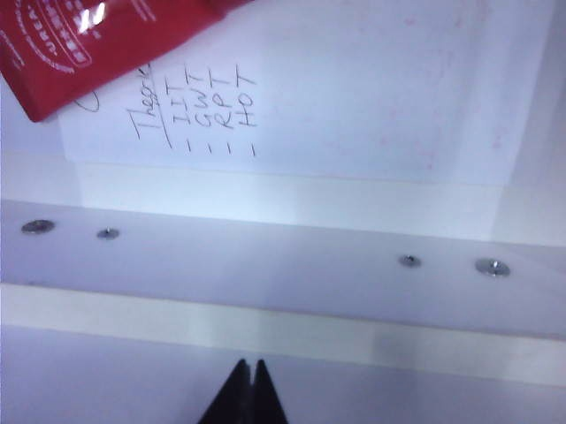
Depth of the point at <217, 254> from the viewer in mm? Close to 180 millimeters.
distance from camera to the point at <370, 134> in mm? The camera is 173 millimeters from the point at <370, 134>.
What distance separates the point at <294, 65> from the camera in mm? That's 163 millimeters.
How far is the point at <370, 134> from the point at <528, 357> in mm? Approximately 103 millimeters.
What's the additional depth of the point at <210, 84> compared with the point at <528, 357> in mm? It's 24 millimeters farther away.
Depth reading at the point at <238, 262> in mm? I'd say 175 millimeters.
